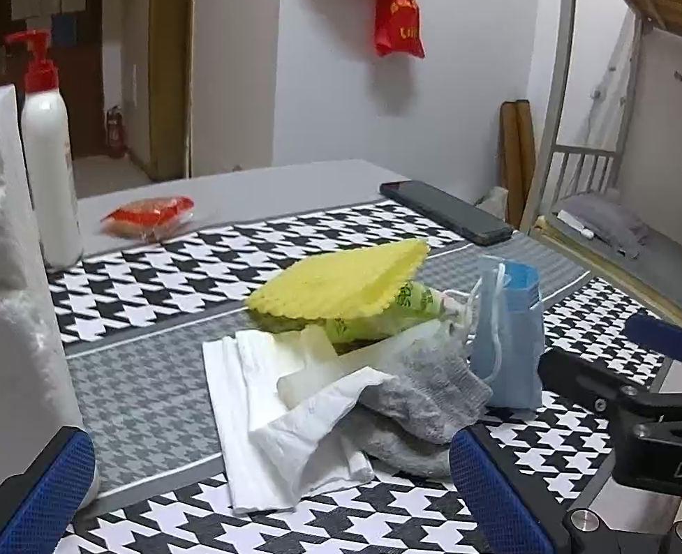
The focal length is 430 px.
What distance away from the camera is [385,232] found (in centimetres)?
43.7

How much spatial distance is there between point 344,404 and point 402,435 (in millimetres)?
41

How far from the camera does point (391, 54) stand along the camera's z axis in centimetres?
149.3

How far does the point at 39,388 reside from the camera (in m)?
0.106

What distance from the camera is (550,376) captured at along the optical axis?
16.6cm

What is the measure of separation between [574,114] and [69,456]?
8.154 feet

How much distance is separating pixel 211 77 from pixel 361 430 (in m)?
1.833

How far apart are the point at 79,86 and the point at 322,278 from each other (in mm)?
3723

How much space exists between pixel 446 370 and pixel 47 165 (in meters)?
0.303

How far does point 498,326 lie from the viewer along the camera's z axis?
0.666ft

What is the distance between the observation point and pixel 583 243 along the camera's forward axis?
4.201ft

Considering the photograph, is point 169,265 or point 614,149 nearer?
point 169,265

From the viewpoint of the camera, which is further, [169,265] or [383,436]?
[169,265]

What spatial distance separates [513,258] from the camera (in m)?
0.426

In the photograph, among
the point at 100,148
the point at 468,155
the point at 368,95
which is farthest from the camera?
the point at 100,148

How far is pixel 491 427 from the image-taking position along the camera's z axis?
222 millimetres

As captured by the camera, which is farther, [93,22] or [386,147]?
[93,22]

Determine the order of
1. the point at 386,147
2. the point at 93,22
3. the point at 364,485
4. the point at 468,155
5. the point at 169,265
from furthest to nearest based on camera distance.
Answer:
the point at 93,22, the point at 468,155, the point at 386,147, the point at 169,265, the point at 364,485

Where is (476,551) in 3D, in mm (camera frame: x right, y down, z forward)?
(65, 117, 155)

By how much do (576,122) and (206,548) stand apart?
8.013 feet

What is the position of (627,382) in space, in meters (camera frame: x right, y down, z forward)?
(0.111, 0.037, 0.134)

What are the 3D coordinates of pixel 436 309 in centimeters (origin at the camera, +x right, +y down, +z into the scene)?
(6.0, 1.9, 26.3)

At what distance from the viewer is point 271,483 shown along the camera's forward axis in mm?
170
